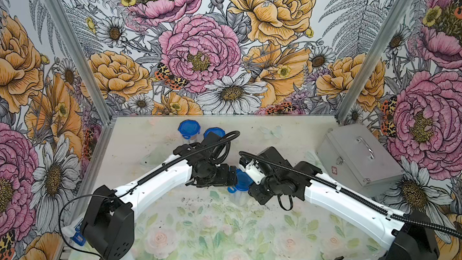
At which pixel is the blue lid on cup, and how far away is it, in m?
(188, 128), 1.009 m
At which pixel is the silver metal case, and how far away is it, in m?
(353, 150), 0.914 m
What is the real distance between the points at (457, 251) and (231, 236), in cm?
64.4
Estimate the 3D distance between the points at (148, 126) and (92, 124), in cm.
25.4
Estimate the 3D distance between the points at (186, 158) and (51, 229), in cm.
62.8
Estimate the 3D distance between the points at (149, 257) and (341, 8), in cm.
109.7
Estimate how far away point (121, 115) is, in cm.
127.1
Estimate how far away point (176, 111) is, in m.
1.261
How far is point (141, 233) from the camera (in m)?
0.864
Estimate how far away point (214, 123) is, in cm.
123.4
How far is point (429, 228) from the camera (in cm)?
43.5
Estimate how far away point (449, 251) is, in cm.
70.7
